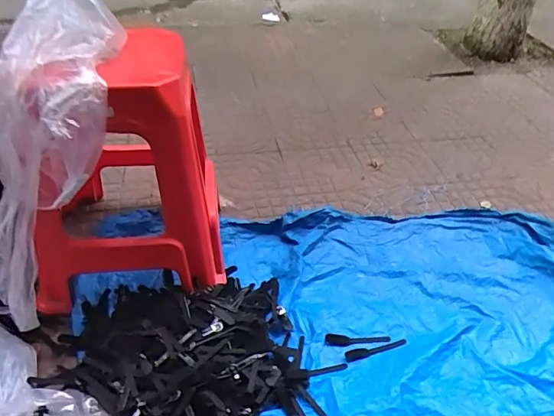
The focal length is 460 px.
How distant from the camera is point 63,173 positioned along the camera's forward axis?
0.778 m

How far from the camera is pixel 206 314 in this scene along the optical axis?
0.911 meters

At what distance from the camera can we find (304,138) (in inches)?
63.53

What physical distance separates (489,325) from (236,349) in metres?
0.586

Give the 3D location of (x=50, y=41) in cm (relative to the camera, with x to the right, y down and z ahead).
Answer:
(-35.6, -26.2, 72.2)

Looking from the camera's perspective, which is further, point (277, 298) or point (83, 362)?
point (277, 298)

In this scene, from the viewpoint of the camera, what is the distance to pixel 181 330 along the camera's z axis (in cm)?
87.2

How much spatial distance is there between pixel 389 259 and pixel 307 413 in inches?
19.39

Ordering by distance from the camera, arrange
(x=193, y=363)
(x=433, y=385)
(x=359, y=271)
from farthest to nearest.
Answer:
(x=359, y=271) → (x=433, y=385) → (x=193, y=363)

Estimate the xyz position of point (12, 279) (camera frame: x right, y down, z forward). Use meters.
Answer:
(-0.467, 0.126, 0.811)

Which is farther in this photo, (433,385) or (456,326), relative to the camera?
(456,326)

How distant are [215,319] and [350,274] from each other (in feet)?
1.318

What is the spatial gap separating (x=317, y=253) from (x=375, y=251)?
0.567 feet

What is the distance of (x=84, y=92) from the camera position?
72.9 cm

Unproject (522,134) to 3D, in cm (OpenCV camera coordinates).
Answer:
(96.7, -29.1, 180.9)

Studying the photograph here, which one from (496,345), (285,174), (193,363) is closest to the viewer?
(193,363)

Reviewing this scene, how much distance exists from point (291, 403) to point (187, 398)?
0.200 meters

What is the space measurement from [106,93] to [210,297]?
45.7cm

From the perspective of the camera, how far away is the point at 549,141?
1765mm

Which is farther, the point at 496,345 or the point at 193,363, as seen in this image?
the point at 496,345

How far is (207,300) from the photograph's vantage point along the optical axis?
952 millimetres

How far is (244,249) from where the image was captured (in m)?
1.209

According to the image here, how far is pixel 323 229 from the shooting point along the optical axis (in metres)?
1.206
